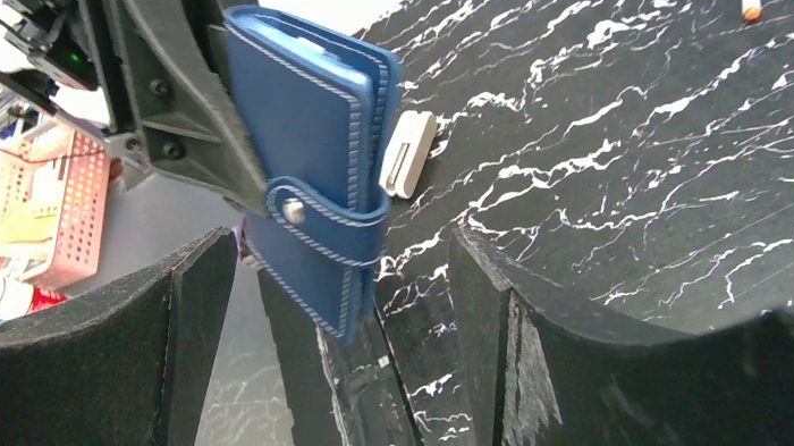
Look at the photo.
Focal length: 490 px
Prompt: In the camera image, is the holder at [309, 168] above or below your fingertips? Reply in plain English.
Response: In the camera image, the holder at [309, 168] is above the fingertips.

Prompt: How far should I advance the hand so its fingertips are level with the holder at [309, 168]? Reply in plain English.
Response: Along where the gripper points, the separation between its tips and the holder at [309, 168] is 21 millimeters.

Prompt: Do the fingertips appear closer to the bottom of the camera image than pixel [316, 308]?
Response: No.

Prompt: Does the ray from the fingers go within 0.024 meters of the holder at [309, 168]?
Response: Yes.

